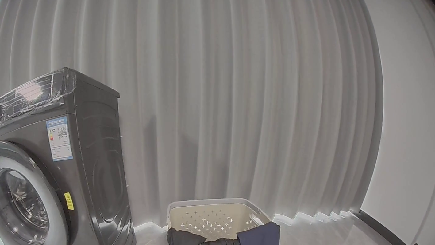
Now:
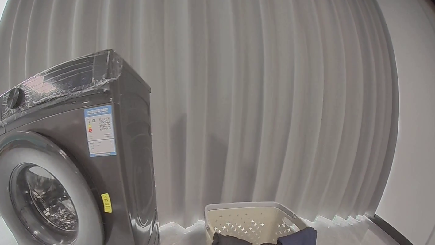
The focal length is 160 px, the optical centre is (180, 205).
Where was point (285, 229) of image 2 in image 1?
[252, 225]
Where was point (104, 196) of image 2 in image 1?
[66, 195]
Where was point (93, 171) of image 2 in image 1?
[57, 174]
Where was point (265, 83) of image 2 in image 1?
[234, 82]
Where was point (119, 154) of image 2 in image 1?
[76, 158]
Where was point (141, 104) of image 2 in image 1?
[105, 110]
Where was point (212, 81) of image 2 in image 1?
[183, 83]
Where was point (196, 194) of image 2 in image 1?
[171, 193]
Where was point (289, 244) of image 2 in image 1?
[247, 239]
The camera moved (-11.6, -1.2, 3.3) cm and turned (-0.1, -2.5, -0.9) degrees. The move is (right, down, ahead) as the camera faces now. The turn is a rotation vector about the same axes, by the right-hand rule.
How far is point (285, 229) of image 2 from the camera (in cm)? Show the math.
Match in image 1: (252, 225)
Lens distortion: too large to triangulate
Depth by eye ≈ 62.2 cm
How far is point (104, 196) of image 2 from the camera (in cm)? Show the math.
Match in image 1: (66, 195)
Lens distortion: too large to triangulate
Depth by eye ≈ 38.4 cm
